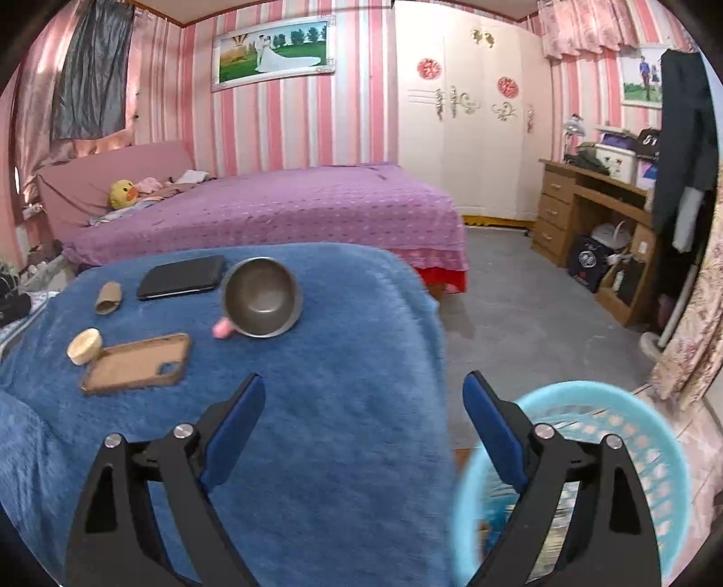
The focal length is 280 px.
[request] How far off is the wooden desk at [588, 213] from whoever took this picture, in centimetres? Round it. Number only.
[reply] 138
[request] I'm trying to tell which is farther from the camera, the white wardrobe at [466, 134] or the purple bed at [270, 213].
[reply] white wardrobe
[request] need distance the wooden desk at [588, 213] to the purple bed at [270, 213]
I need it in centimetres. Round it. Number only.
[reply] 194
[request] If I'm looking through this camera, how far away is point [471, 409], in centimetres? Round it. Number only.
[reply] 10
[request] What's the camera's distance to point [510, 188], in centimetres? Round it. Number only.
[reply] 220
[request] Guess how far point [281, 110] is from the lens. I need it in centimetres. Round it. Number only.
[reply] 230
